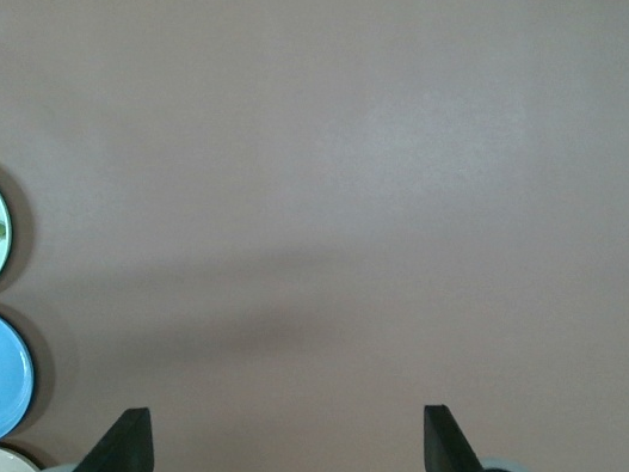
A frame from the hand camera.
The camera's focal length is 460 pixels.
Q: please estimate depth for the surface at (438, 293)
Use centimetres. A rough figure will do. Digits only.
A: 59
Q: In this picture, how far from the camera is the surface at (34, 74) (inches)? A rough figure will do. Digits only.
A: 24
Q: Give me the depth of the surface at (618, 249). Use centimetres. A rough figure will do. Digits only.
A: 57
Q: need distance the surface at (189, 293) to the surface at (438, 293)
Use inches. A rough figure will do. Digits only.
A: 13
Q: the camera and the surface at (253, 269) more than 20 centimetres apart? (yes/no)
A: yes
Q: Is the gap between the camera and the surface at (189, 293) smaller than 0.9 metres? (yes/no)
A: yes
